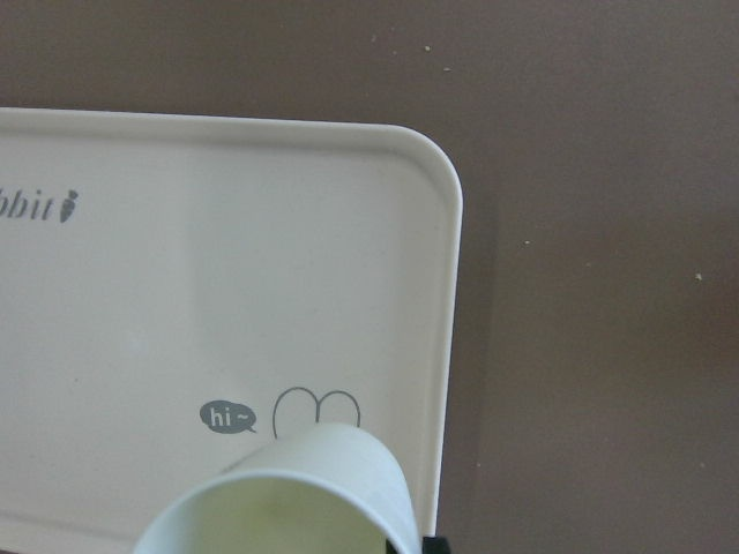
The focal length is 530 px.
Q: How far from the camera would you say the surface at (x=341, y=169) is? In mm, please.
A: 246 millimeters from the camera.
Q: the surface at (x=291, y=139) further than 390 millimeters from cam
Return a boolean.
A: false
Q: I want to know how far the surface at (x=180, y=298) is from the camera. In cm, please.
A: It's roughly 26.1 centimeters from the lens.
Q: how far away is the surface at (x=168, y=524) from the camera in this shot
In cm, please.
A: About 16.1 centimeters from the camera.
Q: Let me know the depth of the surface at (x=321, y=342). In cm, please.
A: I'd say 25.1 centimeters.
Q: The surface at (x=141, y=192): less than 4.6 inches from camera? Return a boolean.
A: false
